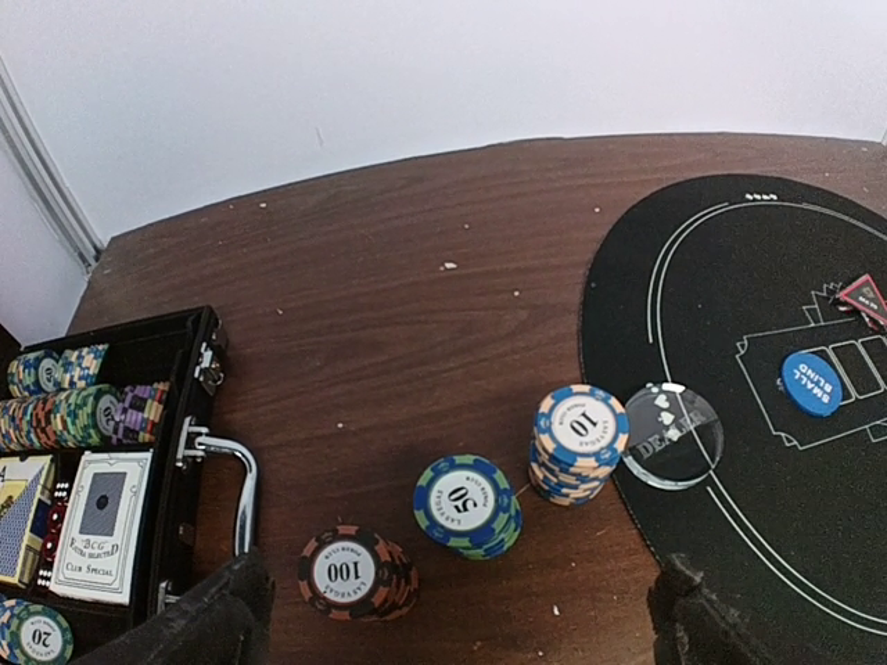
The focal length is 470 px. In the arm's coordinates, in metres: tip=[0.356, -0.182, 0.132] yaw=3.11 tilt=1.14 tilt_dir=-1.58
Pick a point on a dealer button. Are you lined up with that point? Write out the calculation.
Dealer button: at (672, 434)
Going straight down, the gripper lands at: (474, 636)
Gap right in the image ≈ 0.108 m
Gap up in the image ≈ 0.095 m
Image right, in the arm's axes = (cos(yaw), sin(yaw)) = (cos(3.11), sin(3.11)) = (-1.000, 0.032)
Image up, in the arm's axes = (-sin(yaw), cos(yaw)) = (-0.032, -1.000)
Move = gap right * image right + gap up * image up = 0.108 * (-1.000, 0.032) + 0.095 * (-0.032, -1.000) = (-0.111, -0.092) m
Goal = tip + move = (0.356, -0.182) + (-0.111, -0.092) = (0.245, -0.274) m
Distance to move = sqrt((-0.111)^2 + (-0.092)^2) = 0.144 m
Lined up (within 0.02 m)? 0.144 >= 0.02, so no
